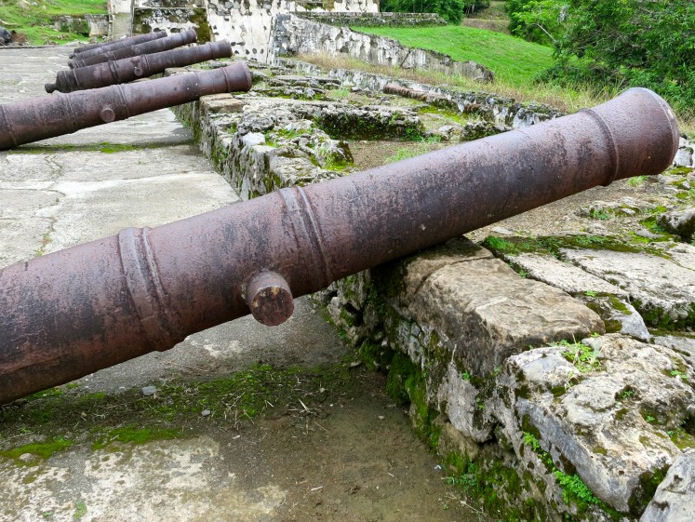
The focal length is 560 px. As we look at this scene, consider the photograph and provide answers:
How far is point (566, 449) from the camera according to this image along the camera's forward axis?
4.76 feet

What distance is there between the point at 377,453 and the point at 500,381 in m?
0.63

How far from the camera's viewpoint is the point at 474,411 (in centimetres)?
186

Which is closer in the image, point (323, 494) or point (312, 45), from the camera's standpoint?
point (323, 494)

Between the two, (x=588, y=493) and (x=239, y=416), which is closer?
(x=588, y=493)

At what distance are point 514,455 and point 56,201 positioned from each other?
4.40 metres

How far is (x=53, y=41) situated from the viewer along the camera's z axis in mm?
22695

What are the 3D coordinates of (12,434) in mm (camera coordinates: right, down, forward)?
(-1261, 650, 2242)

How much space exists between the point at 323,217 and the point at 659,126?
1.50m

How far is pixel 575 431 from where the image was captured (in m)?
1.42

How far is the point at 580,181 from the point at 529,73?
20334 millimetres

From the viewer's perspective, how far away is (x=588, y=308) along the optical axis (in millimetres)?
1967

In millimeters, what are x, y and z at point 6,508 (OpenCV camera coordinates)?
(-1079, 784, 1899)

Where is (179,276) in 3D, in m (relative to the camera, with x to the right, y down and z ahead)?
(-0.58, 0.05, 2.01)

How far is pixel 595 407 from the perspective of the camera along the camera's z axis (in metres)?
1.46

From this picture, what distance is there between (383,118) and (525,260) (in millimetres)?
4117

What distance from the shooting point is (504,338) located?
1.75 metres

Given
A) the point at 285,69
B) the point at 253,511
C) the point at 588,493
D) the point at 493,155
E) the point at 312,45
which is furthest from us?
the point at 312,45

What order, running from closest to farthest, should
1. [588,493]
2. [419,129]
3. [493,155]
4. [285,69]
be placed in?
[588,493], [493,155], [419,129], [285,69]

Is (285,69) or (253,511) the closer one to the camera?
(253,511)

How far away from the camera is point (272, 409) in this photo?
2369 mm

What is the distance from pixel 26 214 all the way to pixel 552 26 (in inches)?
619

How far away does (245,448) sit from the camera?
84.9 inches
